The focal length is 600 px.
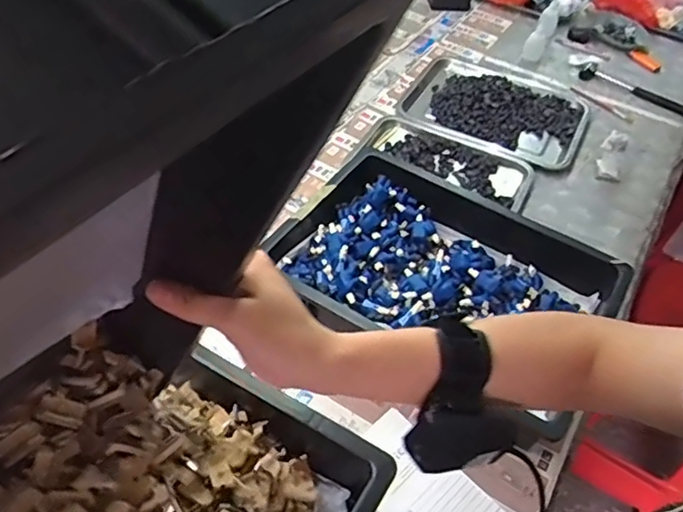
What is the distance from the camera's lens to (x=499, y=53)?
1.499m

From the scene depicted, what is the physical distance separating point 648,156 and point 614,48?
1.290 ft

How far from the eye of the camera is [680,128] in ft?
4.251

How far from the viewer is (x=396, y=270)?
0.909m

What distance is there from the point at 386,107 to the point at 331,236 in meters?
0.484

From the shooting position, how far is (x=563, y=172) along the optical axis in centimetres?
113.1

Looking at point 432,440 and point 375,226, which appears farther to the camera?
point 375,226

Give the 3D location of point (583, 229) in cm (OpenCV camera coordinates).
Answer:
(43.0, -4.6, 105.7)

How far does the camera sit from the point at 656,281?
1302mm

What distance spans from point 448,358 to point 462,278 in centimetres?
53.1

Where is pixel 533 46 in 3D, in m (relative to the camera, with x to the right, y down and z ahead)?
(0.459, -0.500, 1.425)

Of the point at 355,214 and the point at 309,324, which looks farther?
the point at 355,214

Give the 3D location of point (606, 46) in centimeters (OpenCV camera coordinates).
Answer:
(64.6, -51.2, 144.7)

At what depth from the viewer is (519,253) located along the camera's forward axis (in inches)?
36.87

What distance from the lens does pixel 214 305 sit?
0.337 meters

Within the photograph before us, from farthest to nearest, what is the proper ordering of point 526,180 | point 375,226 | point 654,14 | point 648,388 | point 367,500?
1. point 654,14
2. point 526,180
3. point 375,226
4. point 367,500
5. point 648,388

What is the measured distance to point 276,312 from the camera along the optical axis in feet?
1.122

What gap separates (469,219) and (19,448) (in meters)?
0.718

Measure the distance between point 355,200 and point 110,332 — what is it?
1.943 feet

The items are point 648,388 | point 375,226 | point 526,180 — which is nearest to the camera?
point 648,388

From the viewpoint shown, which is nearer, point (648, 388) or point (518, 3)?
point (648, 388)

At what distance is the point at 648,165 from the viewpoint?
119.1 centimetres

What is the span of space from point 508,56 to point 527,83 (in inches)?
6.70
